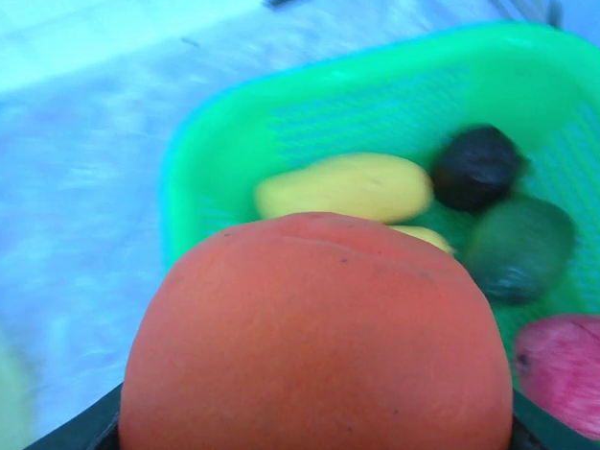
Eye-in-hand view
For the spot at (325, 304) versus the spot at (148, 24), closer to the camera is the spot at (325, 304).
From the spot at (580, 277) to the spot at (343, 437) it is 9.6in.
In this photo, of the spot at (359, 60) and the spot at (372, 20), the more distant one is the spot at (372, 20).
